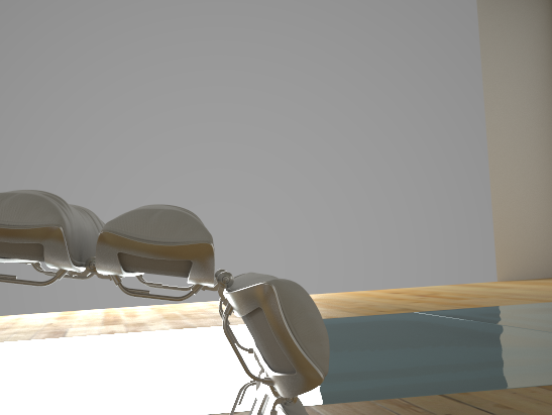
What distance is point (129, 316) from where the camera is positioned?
5.58 metres

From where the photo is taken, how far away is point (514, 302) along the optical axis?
15.7 feet

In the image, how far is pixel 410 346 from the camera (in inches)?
116

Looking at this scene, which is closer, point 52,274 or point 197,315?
point 52,274

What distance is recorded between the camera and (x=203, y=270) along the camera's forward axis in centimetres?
96

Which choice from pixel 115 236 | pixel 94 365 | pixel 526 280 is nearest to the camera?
pixel 115 236

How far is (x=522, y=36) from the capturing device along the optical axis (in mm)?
7562

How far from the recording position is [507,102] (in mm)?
7499

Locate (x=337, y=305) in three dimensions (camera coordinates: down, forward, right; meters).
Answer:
(0.59, 5.45, 0.37)

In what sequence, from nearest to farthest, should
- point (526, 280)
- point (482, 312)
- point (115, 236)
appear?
point (115, 236)
point (482, 312)
point (526, 280)

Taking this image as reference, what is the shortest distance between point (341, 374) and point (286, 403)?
4.43 feet

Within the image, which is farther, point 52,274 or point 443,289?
point 443,289

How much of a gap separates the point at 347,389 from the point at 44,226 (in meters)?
1.33

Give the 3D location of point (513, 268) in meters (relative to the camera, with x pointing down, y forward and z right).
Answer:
(0.50, 7.41, 1.93)

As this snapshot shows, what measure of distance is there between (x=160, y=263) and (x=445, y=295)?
5.06 meters

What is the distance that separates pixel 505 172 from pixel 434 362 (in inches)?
205

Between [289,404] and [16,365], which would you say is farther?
[16,365]

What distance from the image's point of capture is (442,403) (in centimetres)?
186

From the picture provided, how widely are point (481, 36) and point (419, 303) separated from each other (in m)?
3.15

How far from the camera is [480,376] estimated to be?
2214mm

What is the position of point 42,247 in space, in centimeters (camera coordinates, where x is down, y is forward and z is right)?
(4, 95, -25)

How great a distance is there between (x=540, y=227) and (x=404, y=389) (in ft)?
18.8

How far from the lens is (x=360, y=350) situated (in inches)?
115
